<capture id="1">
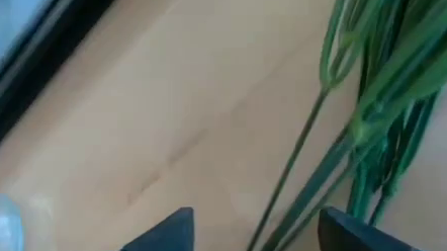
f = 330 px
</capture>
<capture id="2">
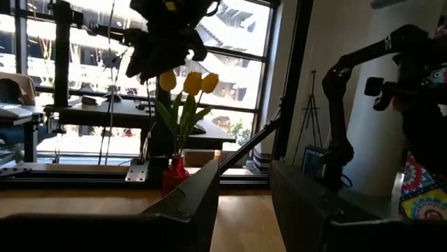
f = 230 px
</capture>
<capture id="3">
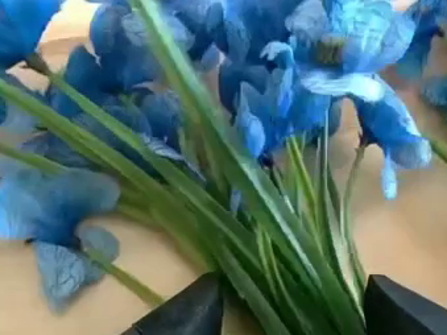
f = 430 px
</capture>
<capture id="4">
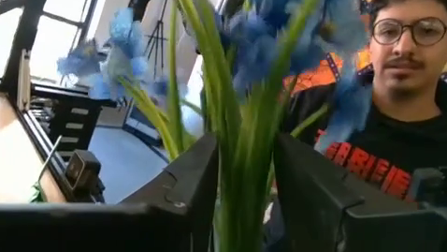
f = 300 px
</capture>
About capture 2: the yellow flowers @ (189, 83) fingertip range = 39 cm.
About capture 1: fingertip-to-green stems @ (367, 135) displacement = Right by 4 cm, then up by 2 cm, then forward by 1 cm.
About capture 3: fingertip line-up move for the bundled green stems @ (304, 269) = Right by 0 cm, then up by 1 cm.
